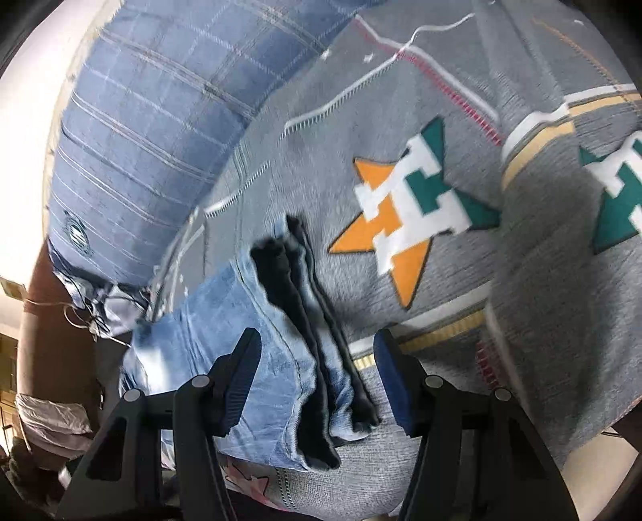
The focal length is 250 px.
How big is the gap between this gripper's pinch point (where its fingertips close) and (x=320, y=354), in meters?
0.014

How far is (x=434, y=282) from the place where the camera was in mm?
110

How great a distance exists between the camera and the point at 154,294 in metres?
0.530

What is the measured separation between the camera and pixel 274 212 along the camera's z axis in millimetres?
208

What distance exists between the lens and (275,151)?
0.234m

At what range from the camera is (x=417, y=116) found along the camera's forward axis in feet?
0.428

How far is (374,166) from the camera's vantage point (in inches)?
5.80

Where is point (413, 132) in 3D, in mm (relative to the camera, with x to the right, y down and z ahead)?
(61, -87, 131)

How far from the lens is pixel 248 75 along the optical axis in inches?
10.58

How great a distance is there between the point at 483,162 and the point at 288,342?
151 mm

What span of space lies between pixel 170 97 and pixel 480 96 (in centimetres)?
41.8

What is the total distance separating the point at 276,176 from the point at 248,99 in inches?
7.83

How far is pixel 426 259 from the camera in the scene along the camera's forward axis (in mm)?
114

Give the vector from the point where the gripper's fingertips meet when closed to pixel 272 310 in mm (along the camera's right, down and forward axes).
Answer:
(-30, -10, 25)

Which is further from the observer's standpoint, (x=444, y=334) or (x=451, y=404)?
(x=444, y=334)

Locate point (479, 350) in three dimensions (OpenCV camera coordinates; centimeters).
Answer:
(7.1, 3.6, 8.7)

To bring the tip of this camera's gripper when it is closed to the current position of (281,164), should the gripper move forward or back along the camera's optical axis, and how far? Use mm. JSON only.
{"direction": "forward", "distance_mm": 92}

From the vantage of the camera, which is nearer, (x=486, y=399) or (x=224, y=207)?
(x=486, y=399)

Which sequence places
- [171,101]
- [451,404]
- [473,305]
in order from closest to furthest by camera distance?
[451,404] → [473,305] → [171,101]

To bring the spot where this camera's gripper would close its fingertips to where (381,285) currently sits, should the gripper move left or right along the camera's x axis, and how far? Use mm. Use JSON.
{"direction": "right", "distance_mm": 32}

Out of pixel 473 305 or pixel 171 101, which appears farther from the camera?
pixel 171 101

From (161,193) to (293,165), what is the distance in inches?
13.89

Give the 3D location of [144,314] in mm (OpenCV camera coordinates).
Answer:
(-491, 128, 567)

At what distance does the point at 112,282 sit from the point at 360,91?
0.792 m

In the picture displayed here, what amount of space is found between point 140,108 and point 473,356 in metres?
0.524

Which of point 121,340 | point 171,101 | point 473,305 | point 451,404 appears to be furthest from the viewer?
point 121,340

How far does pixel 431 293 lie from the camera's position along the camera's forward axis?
0.110 meters
